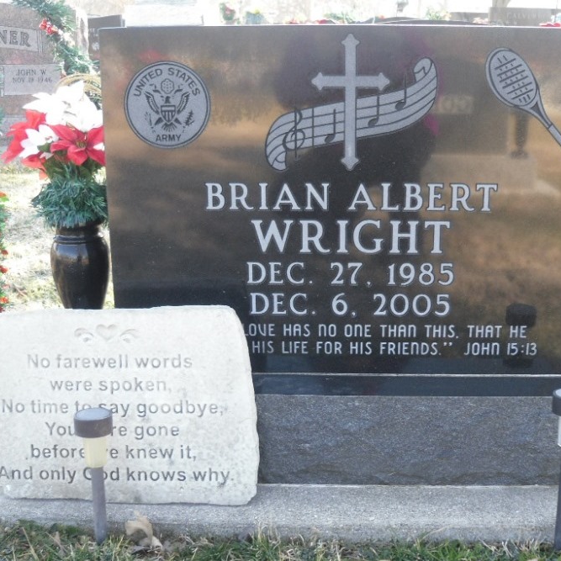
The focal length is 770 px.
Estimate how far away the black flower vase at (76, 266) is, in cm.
329.3
